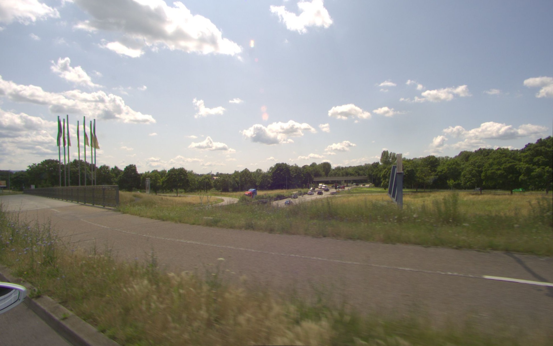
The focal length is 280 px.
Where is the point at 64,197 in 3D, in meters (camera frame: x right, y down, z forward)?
(-17.44, 1.51, 23.28)

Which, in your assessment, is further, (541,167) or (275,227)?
(541,167)

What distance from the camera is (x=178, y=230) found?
7.64 metres

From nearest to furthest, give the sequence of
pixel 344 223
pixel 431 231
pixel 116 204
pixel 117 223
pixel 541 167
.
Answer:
1. pixel 431 231
2. pixel 344 223
3. pixel 117 223
4. pixel 116 204
5. pixel 541 167

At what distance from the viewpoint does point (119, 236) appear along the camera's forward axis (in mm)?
7182

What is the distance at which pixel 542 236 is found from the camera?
19.9ft

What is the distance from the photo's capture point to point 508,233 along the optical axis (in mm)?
6109

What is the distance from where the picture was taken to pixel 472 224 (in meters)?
7.16

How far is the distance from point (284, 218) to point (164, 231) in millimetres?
3575

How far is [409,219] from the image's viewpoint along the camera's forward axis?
8196 mm

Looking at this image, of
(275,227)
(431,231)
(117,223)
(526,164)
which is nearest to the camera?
(431,231)

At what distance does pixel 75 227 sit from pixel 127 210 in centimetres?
289

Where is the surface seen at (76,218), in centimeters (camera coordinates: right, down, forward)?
(-757, 144, 1067)

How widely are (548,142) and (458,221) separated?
3700 inches

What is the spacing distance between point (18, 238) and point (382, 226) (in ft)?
26.5

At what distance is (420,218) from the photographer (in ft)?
27.0

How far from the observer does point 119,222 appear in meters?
9.38

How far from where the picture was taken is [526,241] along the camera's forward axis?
557 cm

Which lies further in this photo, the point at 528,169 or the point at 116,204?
the point at 528,169

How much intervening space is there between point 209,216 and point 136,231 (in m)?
2.16

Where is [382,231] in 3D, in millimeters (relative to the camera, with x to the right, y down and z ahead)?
(2439, 1167, 6504)

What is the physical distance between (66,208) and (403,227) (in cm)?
1520

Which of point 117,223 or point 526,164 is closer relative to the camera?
point 117,223
